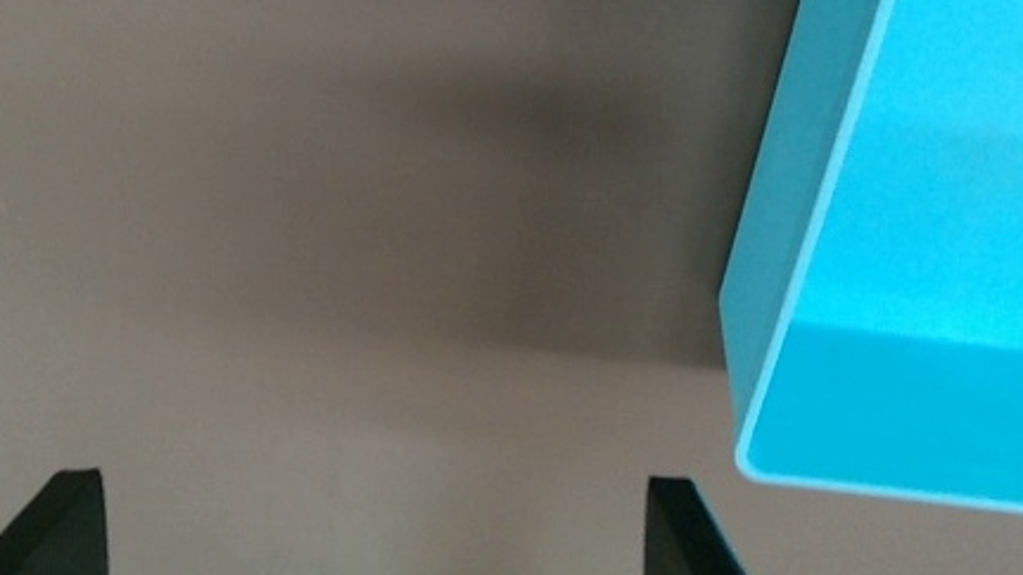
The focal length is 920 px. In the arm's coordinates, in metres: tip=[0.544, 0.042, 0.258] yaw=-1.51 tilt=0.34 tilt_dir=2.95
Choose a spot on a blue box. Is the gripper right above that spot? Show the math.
Blue box: pixel (957, 302)
Spot straight below the gripper: (467, 43)
Error right in the image ≈ 0.236 m
Error up in the image ≈ -0.125 m
Image right, in the arm's axes = (cos(yaw), sin(yaw)) = (cos(-1.51), sin(-1.51)) = (0.061, -0.998)
Image up, in the arm's axes = (-sin(yaw), cos(yaw)) = (0.998, 0.061)
Move = error right · image right + error up · image up = 0.236 · (0.061, -0.998) + (-0.125) · (0.998, 0.061) = (-0.110, -0.243) m
Goal = tip + move = (0.544, 0.042) + (-0.110, -0.243) = (0.434, -0.201) m
Distance to move = √((-0.110)² + (-0.243)²) = 0.267 m
Lined up (within 0.02 m)? 0.267 ≥ 0.02, so no
